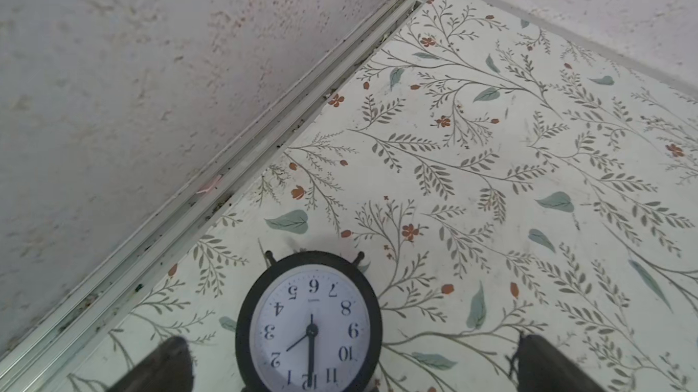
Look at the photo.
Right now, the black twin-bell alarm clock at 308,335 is 12.6 cm from the gripper tips.
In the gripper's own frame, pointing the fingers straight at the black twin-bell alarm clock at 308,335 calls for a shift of 2.8 cm left and 9.4 cm down.
